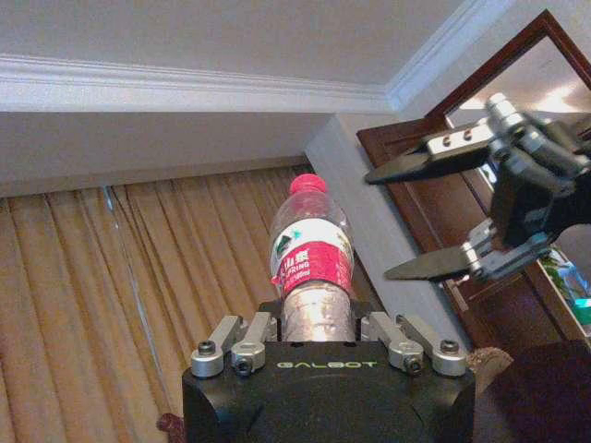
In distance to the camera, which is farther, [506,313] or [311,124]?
[311,124]

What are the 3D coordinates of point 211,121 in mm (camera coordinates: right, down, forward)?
(-477, -583, 2014)

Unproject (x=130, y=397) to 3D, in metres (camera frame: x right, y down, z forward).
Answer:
(-0.847, 0.874, 1.837)

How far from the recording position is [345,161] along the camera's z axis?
8.206ft

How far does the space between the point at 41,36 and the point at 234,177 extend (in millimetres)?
1577

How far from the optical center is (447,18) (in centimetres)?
243.1

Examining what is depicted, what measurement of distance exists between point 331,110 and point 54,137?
163.5cm

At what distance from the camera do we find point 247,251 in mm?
2632

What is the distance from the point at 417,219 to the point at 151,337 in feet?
5.526

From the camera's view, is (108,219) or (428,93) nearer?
(108,219)

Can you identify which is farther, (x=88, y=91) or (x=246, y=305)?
(x=246, y=305)

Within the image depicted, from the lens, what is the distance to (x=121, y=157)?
2001 millimetres

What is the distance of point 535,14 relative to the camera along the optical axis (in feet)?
7.196

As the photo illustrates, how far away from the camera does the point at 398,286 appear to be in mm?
2297

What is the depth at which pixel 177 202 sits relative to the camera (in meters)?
2.529

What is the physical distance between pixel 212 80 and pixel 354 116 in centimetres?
105.5

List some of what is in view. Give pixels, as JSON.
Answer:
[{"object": "bottle", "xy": [313, 259]}]

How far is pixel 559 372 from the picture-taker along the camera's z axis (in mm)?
651
